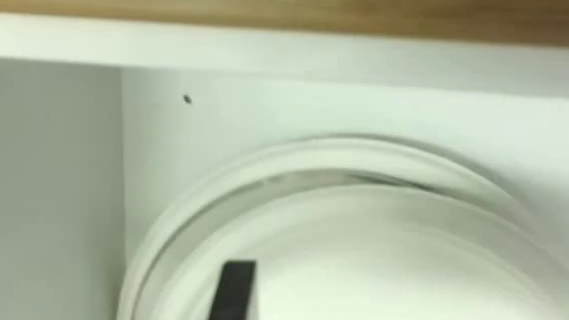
Distance between the surface at (147,100) and the surface at (288,143) please -> About 57 mm
Calculate the distance from the surface at (205,274) to the surface at (138,278). -> About 29 mm
Camera distance of the surface at (138,278)? -> About 273 mm
Depth reading at the surface at (264,121)? -> About 275 mm
What's the depth of the surface at (147,100) in this frame? -> About 280 mm
What's the z-distance of the surface at (288,143) from the camera? -> About 266 mm
